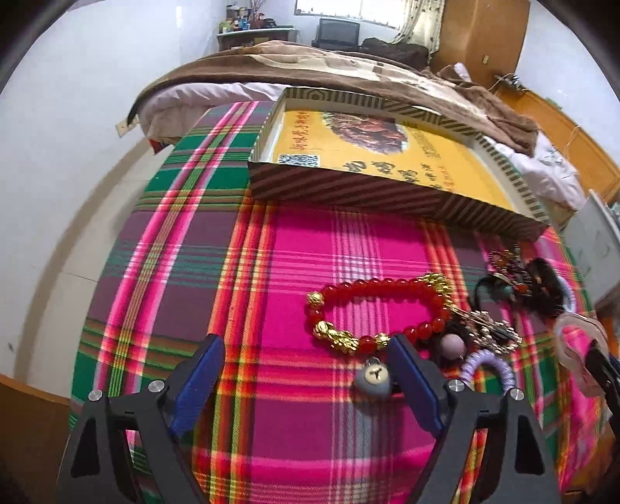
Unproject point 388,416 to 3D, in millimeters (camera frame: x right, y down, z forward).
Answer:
(42, 76, 103)

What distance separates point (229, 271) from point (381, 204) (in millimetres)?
123

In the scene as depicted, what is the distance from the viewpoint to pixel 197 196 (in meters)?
0.179

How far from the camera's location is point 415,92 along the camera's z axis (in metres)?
0.672

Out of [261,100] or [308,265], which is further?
[261,100]

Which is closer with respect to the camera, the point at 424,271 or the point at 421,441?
the point at 421,441

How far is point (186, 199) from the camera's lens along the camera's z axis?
0.581 ft

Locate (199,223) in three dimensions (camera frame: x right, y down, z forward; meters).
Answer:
(-0.080, -0.036, 0.163)

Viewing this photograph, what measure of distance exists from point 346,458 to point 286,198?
17.5cm

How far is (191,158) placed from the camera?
0.693 feet

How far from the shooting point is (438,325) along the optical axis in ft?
0.402

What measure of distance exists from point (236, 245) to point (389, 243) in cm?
10.8

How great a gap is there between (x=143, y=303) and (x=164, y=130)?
2.239 ft

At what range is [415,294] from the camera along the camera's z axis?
14.2cm

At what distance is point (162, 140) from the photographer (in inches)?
22.18

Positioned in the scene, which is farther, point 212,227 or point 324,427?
point 212,227

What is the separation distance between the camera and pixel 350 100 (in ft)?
0.931
